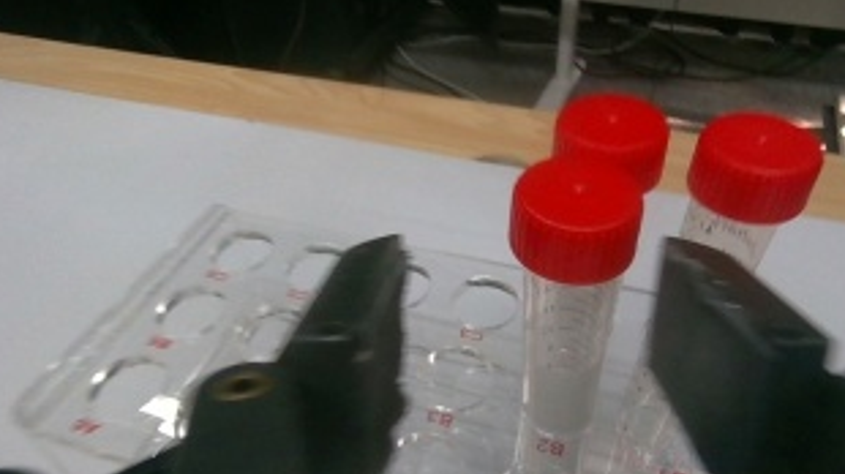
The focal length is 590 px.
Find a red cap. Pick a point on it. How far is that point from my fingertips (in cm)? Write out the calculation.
Where the fingertips would meet: pixel (517, 286), depth ≈ 11.2 cm
Red cap: pixel (759, 159), depth ≈ 9.9 cm
Ahead = object depth − fingertip depth = 9.9 − 11.2 = -1.3 cm
Right of the fingertips ≈ 4.0 cm
Down from the fingertips ≈ -2.2 cm
Total distance = √(ahead² + right² + down²) = √((-1.3)² + 4.0² + (-2.2)²) = 4.7 cm
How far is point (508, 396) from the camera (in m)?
0.133
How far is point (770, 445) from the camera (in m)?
0.067
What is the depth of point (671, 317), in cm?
8.7
